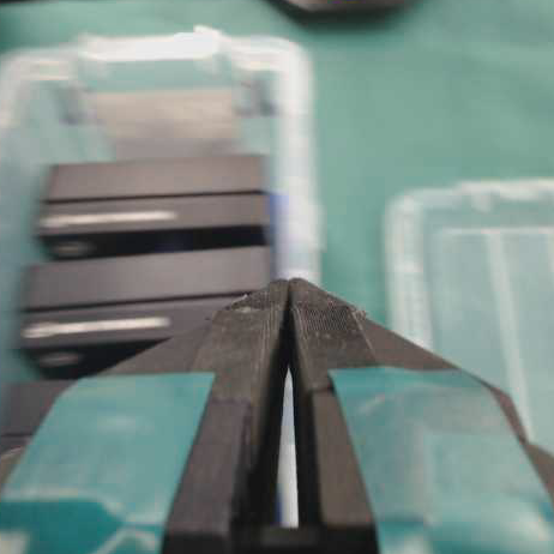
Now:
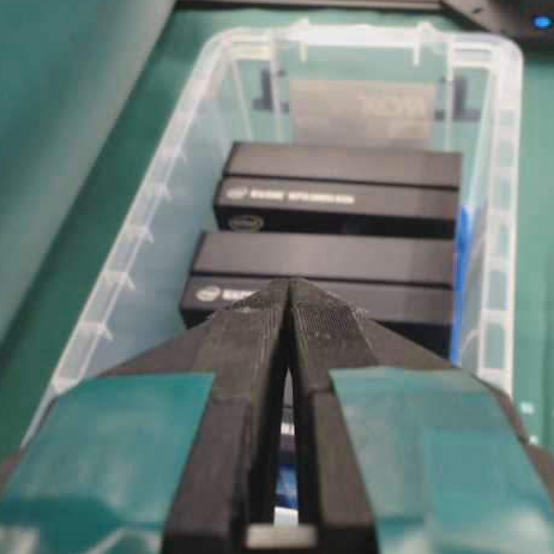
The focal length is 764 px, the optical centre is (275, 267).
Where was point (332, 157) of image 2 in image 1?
[147, 171]
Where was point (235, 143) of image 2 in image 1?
[50, 166]
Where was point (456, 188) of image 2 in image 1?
[260, 191]
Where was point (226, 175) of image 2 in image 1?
[45, 203]
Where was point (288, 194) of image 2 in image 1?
[108, 216]
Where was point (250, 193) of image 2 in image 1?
[71, 220]
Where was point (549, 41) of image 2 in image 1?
[353, 11]
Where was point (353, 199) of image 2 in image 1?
[169, 214]
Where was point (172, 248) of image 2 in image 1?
out of view
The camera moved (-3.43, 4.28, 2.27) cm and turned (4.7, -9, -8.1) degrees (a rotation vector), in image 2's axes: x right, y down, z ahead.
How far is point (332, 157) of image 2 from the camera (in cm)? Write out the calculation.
Match in image 1: (147, 171)
Lens distortion: small
With the camera's turn undone = (147, 171) rotated by (-4.7, 9, 8.1) degrees = (278, 227)
Parallax in y = 227 − 157 = 70 px
Pixels from centre = 227 − 267 = -40 px
Depth = (focal length × move down − pixels from centre × move ahead) ÷ parallax = (764 × 4.28 − (-40) × 2.27) ÷ 70 = (3269.92 − (-90.8)) ÷ 70 = 3360.72 ÷ 70 = 48.0 cm
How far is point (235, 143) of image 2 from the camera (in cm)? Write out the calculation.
Match in image 1: (50, 166)
Lens distortion: small
With the camera's turn undone = (50, 166) rotated by (-4.7, 9, 8.1) degrees = (188, 210)
Parallax in y = 210 − 143 = 67 px
Pixels from centre = 210 − 267 = -57 px
Depth = (focal length × move down − pixels from centre × move ahead) ÷ parallax = (764 × 4.28 − (-57) × 2.27) ÷ 67 = (3269.92 − (-129.39)) ÷ 67 = 3399.31 ÷ 67 = 50.7 cm
